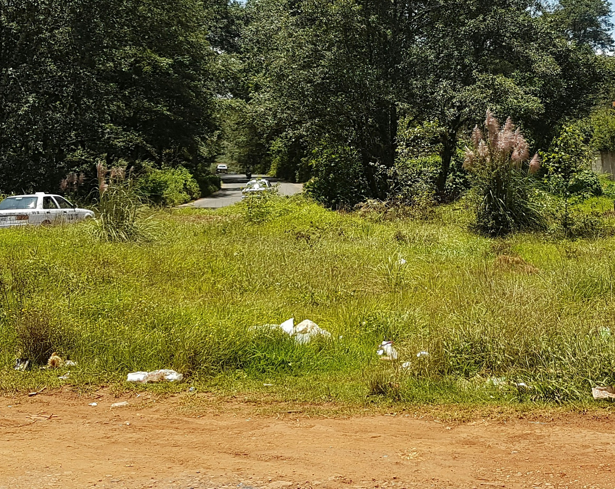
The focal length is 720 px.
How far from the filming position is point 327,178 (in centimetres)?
2786

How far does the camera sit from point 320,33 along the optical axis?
24.6 metres

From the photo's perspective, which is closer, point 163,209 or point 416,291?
point 416,291

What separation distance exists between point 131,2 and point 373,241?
20.6m

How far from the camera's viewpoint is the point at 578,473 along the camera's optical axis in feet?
16.4

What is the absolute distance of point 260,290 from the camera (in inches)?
404

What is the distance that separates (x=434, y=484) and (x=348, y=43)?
2160 cm

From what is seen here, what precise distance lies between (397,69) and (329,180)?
5244 millimetres

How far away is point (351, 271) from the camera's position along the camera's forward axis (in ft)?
37.4

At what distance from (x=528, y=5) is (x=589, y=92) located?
4.62 m

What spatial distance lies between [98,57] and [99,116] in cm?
255

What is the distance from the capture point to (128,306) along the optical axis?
8.48 m

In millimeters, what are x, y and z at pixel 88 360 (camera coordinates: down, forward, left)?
(1221, 7341, 2297)

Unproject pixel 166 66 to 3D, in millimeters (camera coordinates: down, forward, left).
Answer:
(-8964, 35365, 7082)

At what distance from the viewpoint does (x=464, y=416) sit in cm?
620

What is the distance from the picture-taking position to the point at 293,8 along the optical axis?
94.6 ft

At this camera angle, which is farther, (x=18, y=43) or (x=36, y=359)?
(x=18, y=43)

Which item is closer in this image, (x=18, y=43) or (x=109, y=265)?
(x=109, y=265)

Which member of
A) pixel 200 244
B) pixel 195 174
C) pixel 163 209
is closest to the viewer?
pixel 200 244

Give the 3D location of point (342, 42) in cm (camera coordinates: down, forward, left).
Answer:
(-687, 2454, -116)

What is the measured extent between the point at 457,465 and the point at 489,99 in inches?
794

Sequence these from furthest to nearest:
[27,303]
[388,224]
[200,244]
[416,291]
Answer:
[388,224] > [200,244] > [416,291] > [27,303]

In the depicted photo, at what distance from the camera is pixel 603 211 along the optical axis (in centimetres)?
2092
